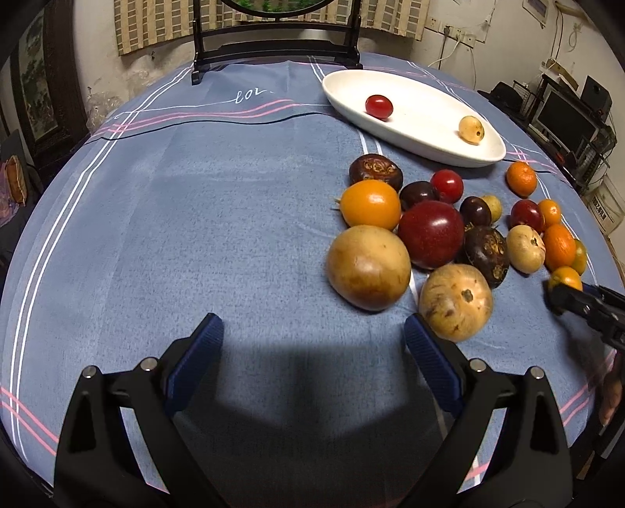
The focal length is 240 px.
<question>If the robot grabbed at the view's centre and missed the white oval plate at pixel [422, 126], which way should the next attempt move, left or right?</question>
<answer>right</answer>
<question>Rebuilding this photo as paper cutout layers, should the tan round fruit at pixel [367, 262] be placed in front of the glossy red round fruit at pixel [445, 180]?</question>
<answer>yes</answer>
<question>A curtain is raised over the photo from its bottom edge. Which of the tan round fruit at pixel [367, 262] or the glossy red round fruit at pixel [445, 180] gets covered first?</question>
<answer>the tan round fruit</answer>
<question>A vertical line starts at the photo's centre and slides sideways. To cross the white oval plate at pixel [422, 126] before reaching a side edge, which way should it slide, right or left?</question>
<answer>right</answer>
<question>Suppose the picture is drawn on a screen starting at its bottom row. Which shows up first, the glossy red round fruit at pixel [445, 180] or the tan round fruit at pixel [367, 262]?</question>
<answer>the tan round fruit</answer>
